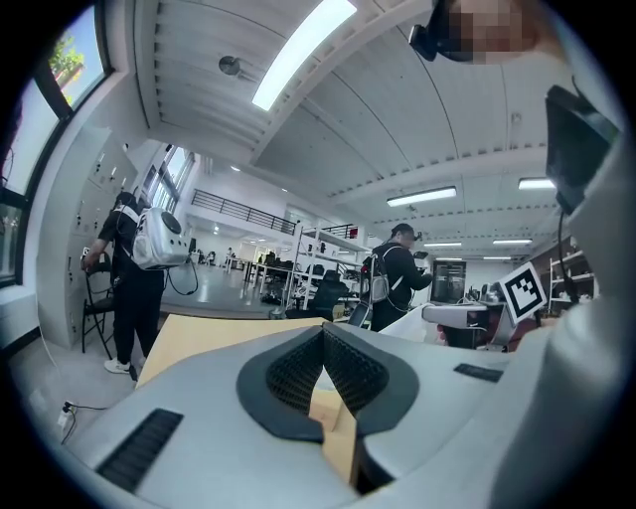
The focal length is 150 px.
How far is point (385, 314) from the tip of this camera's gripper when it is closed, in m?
1.202

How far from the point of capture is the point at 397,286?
1.093m

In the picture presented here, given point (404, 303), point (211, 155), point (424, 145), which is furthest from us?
point (211, 155)

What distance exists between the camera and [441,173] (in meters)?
1.674

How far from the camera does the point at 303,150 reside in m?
2.022

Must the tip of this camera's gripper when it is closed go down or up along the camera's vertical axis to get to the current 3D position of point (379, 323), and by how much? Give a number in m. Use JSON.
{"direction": "down", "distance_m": 0.529}

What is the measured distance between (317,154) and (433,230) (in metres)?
4.061

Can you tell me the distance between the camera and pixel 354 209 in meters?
3.751

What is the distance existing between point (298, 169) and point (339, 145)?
0.934m

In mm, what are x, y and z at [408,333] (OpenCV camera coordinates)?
(151, 137, 217)

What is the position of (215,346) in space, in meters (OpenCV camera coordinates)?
(-0.395, 0.351, 0.445)

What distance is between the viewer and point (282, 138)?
180.9cm

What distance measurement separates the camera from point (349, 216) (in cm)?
385.5

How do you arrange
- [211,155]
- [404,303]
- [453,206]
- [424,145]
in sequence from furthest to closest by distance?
[453,206] > [211,155] > [424,145] > [404,303]

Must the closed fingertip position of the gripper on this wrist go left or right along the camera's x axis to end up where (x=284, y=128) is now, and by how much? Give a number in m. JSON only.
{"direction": "left", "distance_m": 0.477}

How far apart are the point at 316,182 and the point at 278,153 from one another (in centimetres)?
95.8

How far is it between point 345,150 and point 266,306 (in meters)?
2.894

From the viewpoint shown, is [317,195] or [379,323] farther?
[317,195]

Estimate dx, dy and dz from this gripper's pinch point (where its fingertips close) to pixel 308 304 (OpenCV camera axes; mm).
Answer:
(-200, 806, 2323)

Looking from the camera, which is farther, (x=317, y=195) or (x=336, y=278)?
(x=317, y=195)

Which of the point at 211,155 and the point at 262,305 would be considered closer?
the point at 211,155

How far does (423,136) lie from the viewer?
1342mm

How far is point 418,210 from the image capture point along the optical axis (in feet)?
10.120

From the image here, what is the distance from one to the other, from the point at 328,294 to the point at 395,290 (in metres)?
1.168

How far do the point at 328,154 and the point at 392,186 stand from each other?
1.179m

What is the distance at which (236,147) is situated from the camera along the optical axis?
1.926m

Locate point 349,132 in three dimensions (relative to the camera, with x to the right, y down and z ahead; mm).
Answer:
(368, -1521, 1574)
